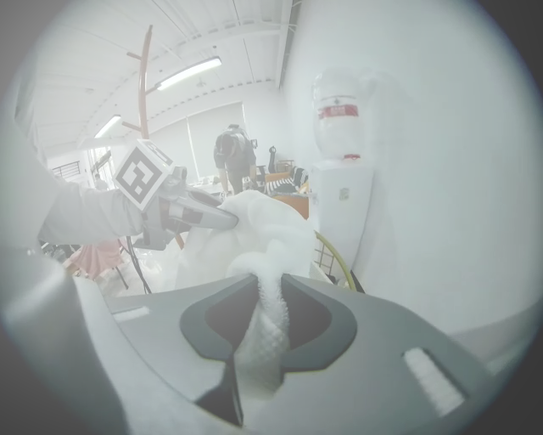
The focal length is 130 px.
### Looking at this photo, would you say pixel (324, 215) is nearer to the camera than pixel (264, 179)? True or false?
True

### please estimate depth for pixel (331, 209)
The depth is 61.8 cm.

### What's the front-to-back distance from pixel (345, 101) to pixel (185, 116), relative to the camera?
225.7 cm.

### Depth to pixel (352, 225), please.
Roughly 65.3 cm.

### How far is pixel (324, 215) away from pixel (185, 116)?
About 435.2 cm.

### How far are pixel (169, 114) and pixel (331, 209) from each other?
Roughly 479.1 cm in a straight line.

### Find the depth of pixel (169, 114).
About 256.4 cm.

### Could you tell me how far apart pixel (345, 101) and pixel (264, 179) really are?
Looks like 261.7 cm.

